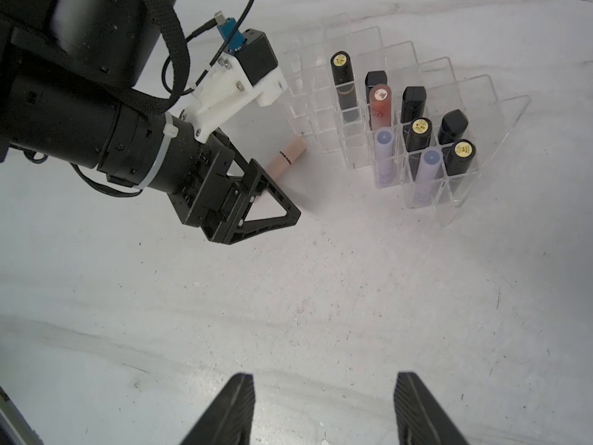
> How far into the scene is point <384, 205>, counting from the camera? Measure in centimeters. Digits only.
30.6
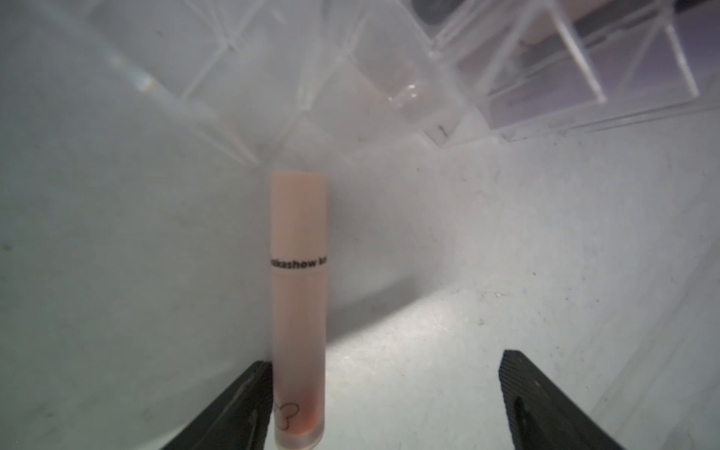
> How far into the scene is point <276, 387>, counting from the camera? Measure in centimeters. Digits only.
8.5
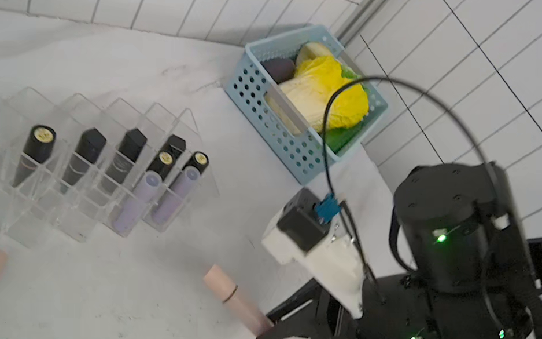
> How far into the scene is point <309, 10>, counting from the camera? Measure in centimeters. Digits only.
75.1
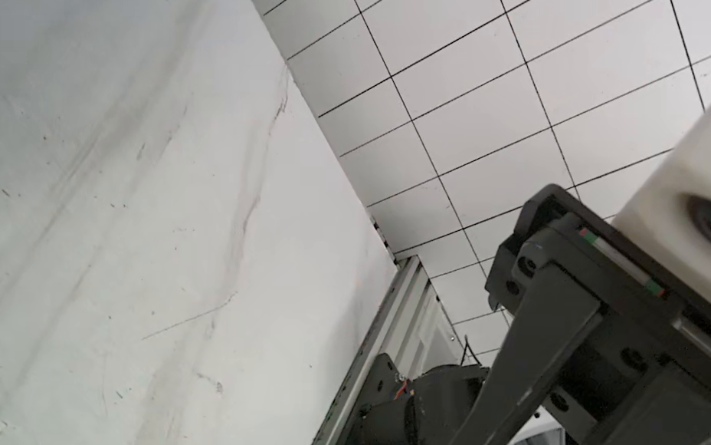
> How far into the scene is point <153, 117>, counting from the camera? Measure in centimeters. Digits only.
45.1
